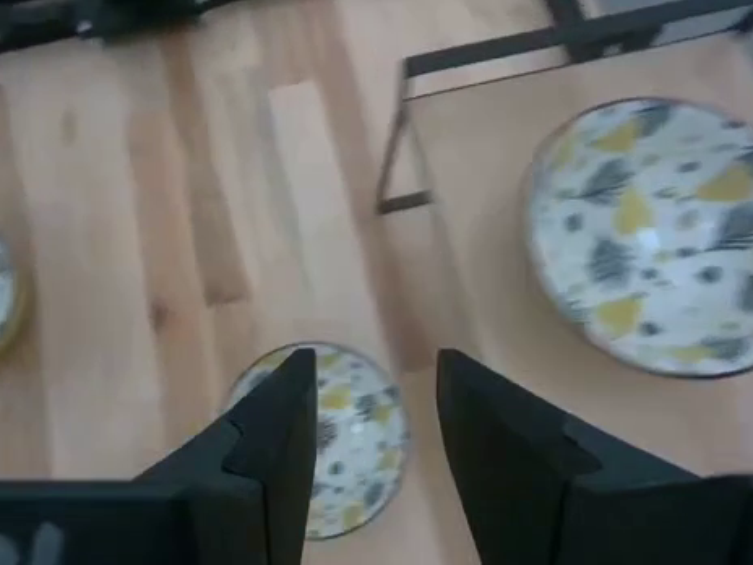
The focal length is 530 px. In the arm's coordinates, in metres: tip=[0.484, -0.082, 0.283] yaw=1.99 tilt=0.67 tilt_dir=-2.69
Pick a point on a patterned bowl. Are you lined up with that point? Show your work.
Patterned bowl: at (679, 224)
Where the gripper would land if lowered straight down: (349, 419)
Offset right in the picture ≈ 0.156 m
Offset up in the picture ≈ 0.086 m
Picture right, in the arm's axes = (cos(yaw), sin(yaw)) = (cos(1.99), sin(1.99)) = (-0.407, 0.913)
Picture up, in the arm's axes = (-sin(yaw), cos(yaw)) = (-0.913, -0.407)
Move = offset right * picture right + offset up * picture up = 0.156 * (-0.407, 0.913) + 0.086 * (-0.913, -0.407) = (-0.142, 0.107) m
Target = tip + move = (0.484, -0.082) + (-0.142, 0.107) = (0.342, 0.025) m
Length of the move = sqrt((-0.142)^2 + 0.107^2) = 0.178 m
Lined up (within 0.02 m)? 0.178 >= 0.02, so no
